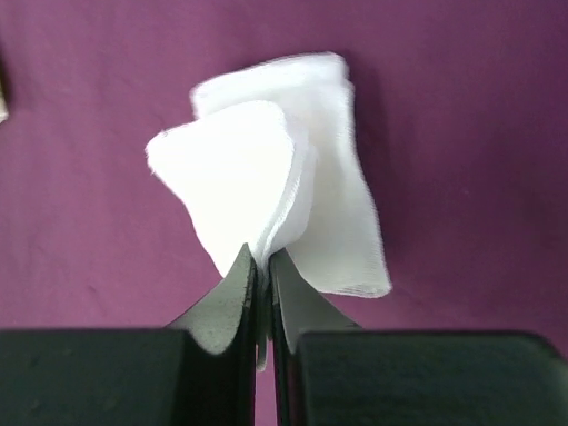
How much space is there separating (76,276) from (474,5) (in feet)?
0.791

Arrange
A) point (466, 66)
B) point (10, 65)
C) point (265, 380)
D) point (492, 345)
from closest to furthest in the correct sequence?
1. point (492, 345)
2. point (466, 66)
3. point (265, 380)
4. point (10, 65)

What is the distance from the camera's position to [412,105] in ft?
0.394

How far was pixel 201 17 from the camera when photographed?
0.480ft

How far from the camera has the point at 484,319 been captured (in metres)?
0.130

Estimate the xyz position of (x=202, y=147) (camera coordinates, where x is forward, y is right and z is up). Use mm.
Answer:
(134, -26, 21)

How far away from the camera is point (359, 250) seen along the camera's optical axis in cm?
13.6

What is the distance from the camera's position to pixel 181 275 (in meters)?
0.198

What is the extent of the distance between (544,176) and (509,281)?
0.032 m

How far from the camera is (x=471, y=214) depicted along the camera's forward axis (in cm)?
12.2

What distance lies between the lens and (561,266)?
0.115m

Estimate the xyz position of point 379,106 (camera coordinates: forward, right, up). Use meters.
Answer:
(0.125, 0.028, 0.031)

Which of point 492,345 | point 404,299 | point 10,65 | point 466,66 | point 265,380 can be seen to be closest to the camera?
point 492,345

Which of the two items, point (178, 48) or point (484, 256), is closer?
point (484, 256)

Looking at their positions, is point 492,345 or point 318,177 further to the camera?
point 318,177

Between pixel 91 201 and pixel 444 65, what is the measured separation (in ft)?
0.588

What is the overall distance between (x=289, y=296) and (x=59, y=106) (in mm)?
171

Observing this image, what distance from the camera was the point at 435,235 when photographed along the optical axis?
0.129 m

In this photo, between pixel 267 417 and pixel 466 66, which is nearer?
pixel 466 66

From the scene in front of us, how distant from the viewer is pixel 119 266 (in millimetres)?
223

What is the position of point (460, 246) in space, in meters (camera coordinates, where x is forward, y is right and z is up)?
(0.127, 0.051, -0.010)

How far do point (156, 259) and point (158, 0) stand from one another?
0.373ft
